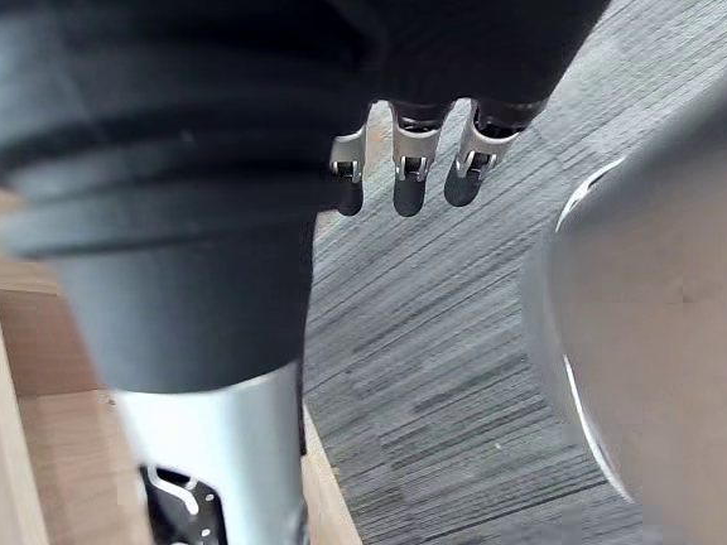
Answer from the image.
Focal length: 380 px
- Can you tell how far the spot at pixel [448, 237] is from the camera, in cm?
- Roughly 63.6 cm.
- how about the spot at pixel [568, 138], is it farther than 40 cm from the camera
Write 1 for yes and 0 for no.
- 1
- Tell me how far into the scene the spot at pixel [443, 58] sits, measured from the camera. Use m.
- Roughly 0.066 m.
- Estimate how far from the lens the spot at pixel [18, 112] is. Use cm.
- Roughly 3.9 cm.
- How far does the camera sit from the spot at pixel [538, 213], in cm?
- Roughly 57.7 cm.
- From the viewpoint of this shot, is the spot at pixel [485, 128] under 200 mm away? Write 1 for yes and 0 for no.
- 1
